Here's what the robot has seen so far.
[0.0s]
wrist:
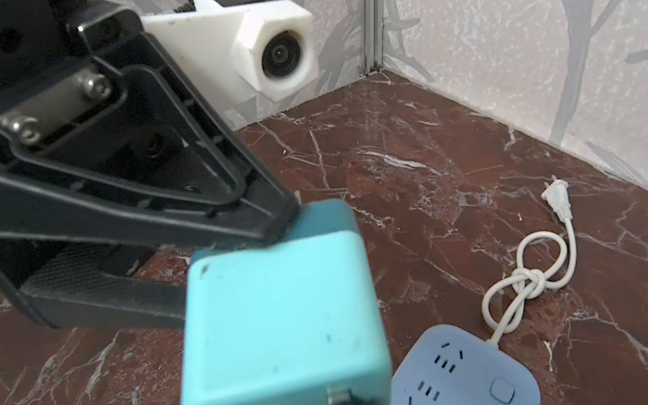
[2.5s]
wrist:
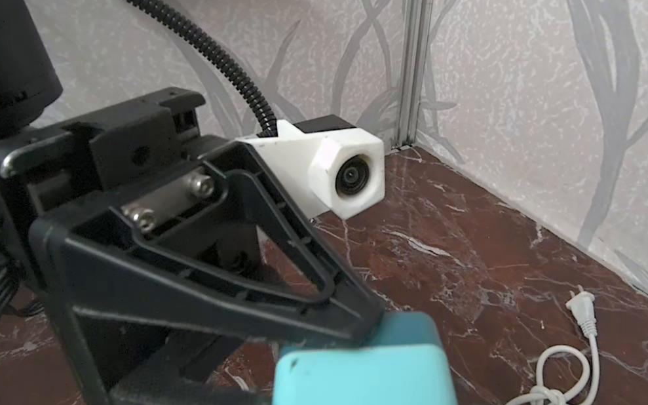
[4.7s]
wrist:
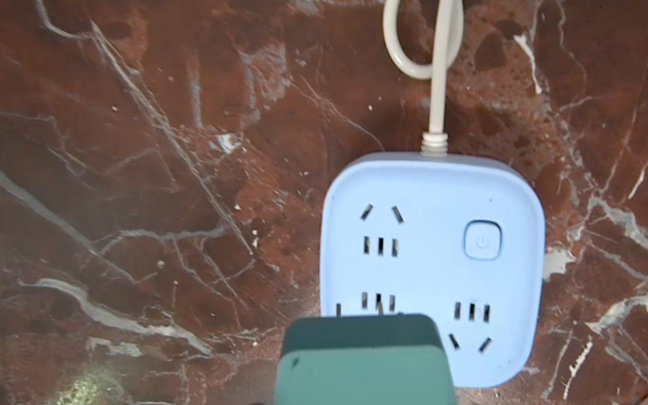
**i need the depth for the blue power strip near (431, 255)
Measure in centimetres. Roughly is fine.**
19

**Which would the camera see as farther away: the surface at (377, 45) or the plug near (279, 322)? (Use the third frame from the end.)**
surface at (377, 45)

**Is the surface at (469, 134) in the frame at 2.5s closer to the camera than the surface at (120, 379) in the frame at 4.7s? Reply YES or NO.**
NO

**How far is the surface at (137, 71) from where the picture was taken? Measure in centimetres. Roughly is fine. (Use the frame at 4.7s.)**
24

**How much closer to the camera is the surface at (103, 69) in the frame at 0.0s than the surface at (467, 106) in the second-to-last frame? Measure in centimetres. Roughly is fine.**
63

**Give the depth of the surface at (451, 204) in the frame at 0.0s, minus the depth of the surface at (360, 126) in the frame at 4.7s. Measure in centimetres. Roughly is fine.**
31

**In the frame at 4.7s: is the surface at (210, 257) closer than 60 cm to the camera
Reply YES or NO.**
YES

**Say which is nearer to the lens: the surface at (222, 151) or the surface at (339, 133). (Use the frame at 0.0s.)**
surface at (222, 151)

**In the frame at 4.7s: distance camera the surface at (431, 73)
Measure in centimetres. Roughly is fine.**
20

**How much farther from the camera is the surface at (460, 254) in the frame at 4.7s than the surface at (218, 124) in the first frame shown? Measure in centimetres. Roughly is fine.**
7

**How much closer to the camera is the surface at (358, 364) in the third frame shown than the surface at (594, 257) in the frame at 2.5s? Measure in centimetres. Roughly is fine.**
51

